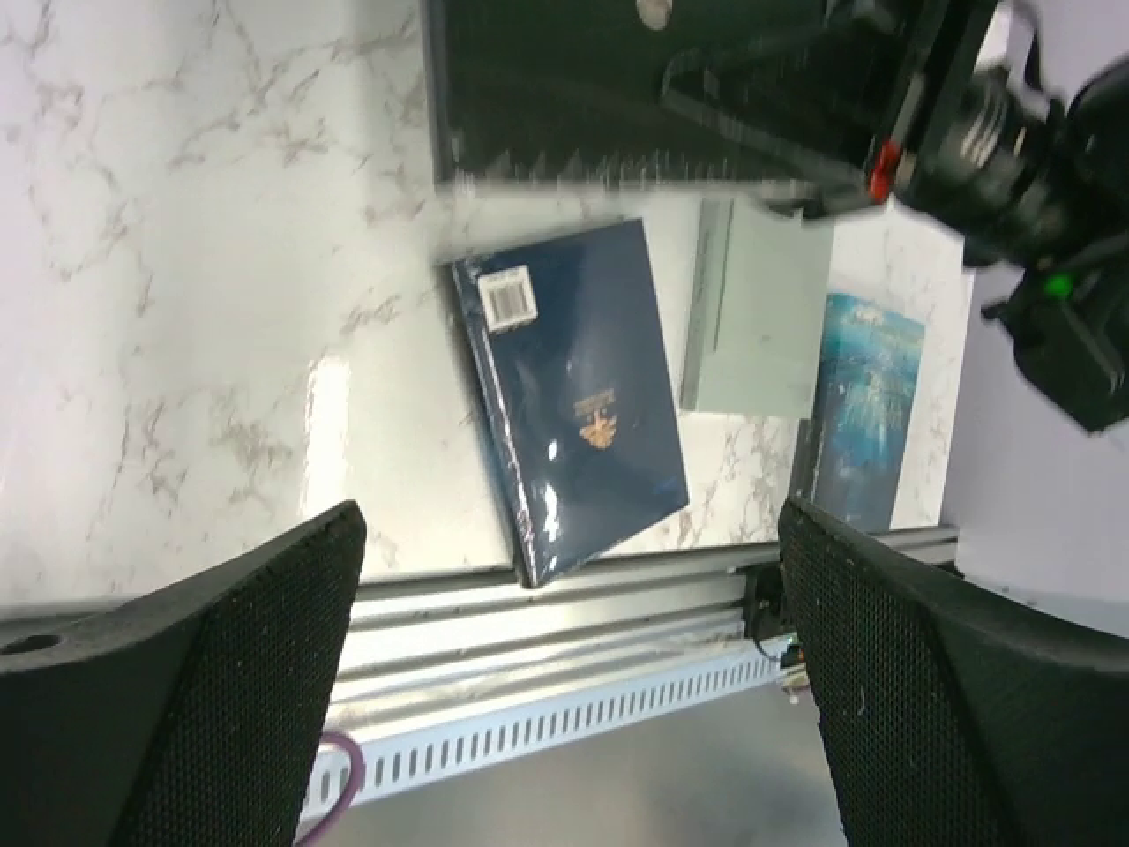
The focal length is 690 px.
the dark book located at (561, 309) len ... 21.0 cm
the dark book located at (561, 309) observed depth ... 44.0 cm
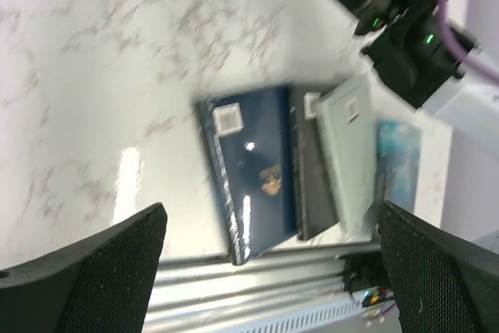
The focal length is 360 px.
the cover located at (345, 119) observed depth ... 52.4 cm
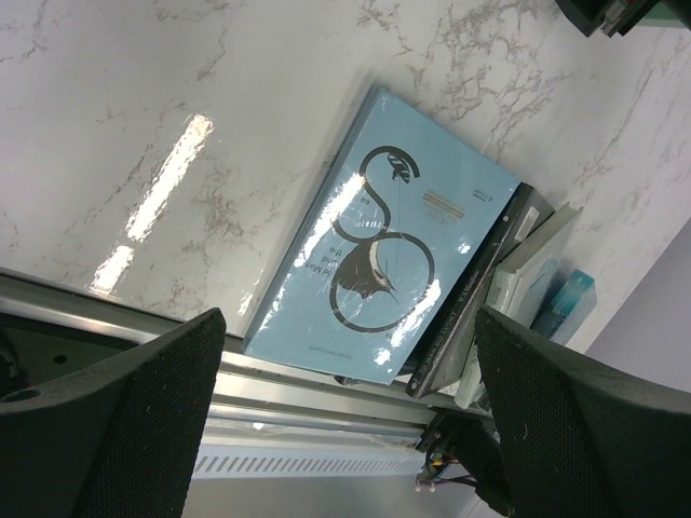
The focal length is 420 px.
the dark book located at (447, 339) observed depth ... 38.3 cm
